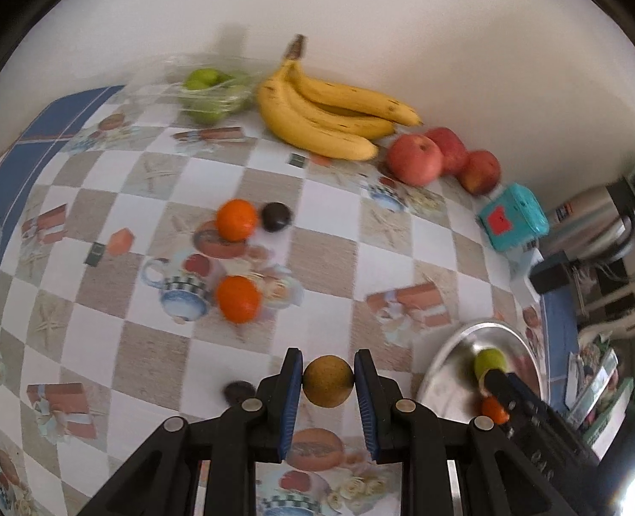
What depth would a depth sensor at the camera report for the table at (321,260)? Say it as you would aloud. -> two hundred forty-six millimetres
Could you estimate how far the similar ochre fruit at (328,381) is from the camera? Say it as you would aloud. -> one hundred ten millimetres
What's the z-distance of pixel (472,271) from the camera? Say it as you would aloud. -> two hundred ninety-seven millimetres
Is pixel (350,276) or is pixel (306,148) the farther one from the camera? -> pixel (306,148)
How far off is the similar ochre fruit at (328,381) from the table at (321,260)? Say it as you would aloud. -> one hundred forty-six millimetres
